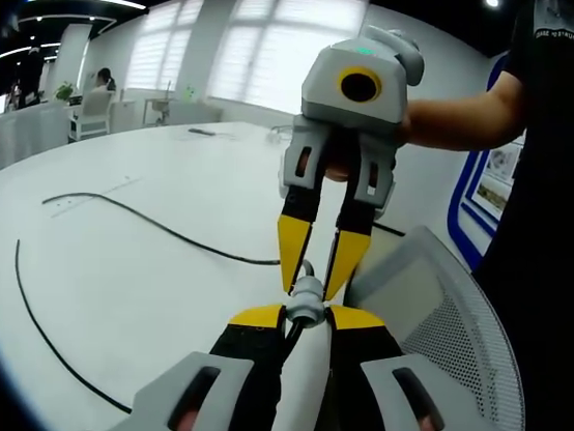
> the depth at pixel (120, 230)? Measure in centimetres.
32.6 centimetres
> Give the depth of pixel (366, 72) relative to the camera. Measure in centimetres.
10.8 centimetres
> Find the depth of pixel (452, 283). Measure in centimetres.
19.7 centimetres
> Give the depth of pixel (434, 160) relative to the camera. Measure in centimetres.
186.3 centimetres
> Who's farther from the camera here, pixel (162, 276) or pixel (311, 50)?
pixel (311, 50)
